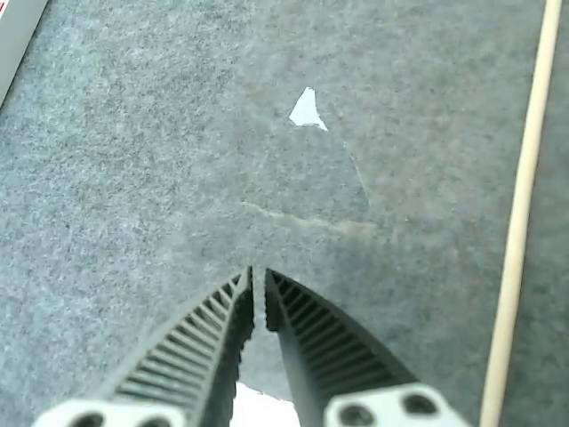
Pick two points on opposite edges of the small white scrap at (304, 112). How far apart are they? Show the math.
Real size ≈ 1.3 cm
Edges: (289, 118), (316, 109)
Size in the image = √((316 - 289)² + (118 - 109)²) = 28 px
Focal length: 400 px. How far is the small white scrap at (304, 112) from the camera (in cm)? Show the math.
Distance = focal length × real size / size in the image = 400 × 1.3 / 28 = 18.6 cm
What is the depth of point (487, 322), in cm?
14.8
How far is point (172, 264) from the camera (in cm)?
18.7
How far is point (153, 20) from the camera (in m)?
0.232
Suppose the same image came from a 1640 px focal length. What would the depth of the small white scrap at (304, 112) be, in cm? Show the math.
Distance = focal length × real size / size in the image = 1640 × 1.3 / 28 = 76.1 cm
